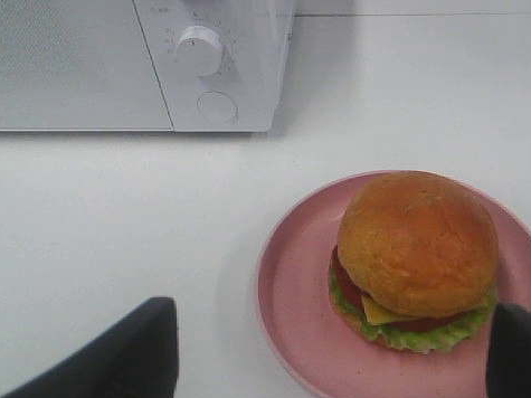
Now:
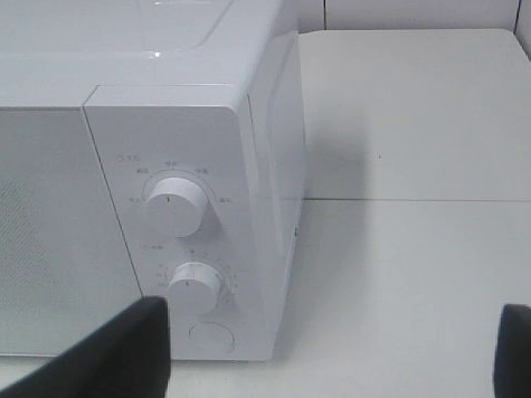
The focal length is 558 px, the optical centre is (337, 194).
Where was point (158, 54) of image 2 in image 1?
out of view
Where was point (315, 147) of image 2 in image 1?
out of view
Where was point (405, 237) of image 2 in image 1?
[391, 44]
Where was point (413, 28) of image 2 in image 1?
out of view
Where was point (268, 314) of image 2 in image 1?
[266, 85]
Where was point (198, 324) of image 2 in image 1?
[204, 94]
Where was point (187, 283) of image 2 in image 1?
[192, 42]
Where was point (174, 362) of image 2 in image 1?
[184, 139]
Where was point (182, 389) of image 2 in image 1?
[193, 157]
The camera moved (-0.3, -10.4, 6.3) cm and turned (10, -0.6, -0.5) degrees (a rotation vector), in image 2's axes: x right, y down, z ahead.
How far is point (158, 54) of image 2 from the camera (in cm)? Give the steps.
In image 1: out of view, so can't triangulate
Depth ≈ 39.0 cm
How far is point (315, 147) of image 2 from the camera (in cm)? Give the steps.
In image 1: out of view, so can't triangulate
Depth ≈ 75.6 cm
